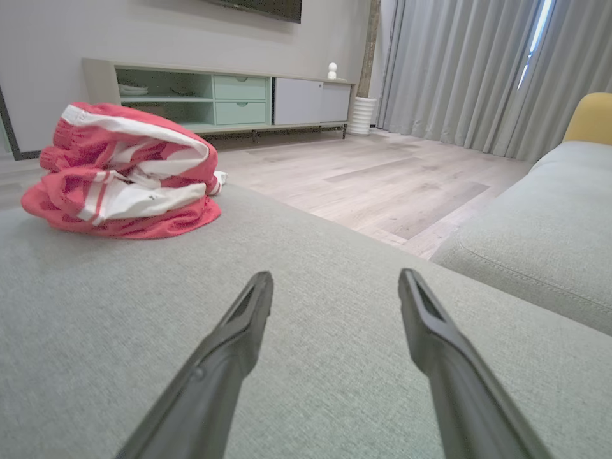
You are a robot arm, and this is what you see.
From the camera, how far is pixel (544, 287)? Give it in cm. No need to be exact.
Around 39 centimeters.
checking depth order, pixel (391, 135) or pixel (448, 261) nearer the camera?
It looks like pixel (448, 261) is nearer.
How far is pixel (328, 75) from where the picture was taken? Give it in cm. No need to be exact.
Close to 299 centimeters.
Does the gap between the lens and pixel (564, 64) exceed 420 centimeters? Yes or no?
no
At what distance from the camera does pixel (42, 39) appear? Give it in cm. No need to be exact.
Looks like 166 centimeters.
Let me know the depth of pixel (291, 92). Give it in cm. No need to be exact.
It's about 242 centimeters away.
